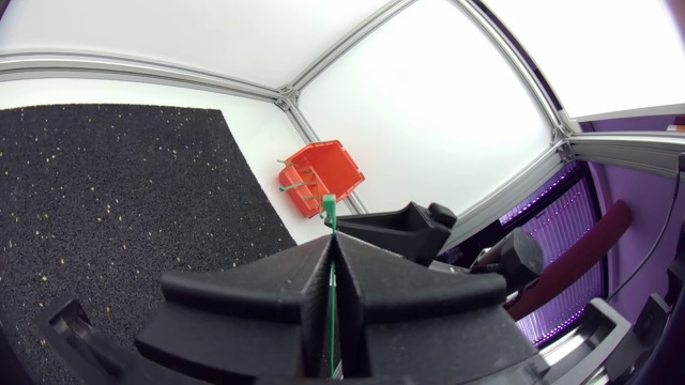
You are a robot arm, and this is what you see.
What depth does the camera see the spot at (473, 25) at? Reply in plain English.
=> Roughly 60.5 cm from the viewpoint.
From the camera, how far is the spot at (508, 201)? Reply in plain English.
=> Around 61.5 cm.
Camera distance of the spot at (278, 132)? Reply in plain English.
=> About 73.4 cm from the camera.
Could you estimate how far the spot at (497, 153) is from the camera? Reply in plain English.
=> The spot at (497, 153) sits about 64.4 cm away.
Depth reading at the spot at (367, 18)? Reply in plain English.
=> I'd say 70.6 cm.
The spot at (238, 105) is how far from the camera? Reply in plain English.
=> Its depth is about 62.8 cm.
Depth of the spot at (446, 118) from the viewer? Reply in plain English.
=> About 69.4 cm from the camera.
